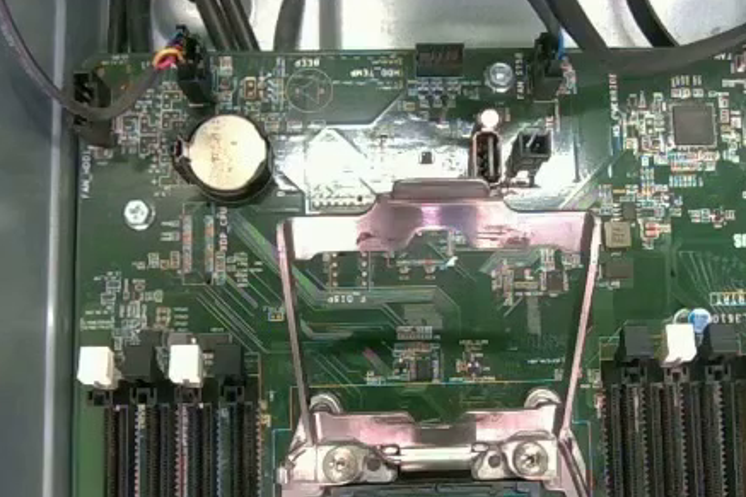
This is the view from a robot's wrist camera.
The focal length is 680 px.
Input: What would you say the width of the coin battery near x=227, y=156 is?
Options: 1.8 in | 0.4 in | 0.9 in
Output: 0.9 in
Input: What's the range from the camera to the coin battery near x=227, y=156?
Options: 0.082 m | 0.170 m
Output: 0.170 m
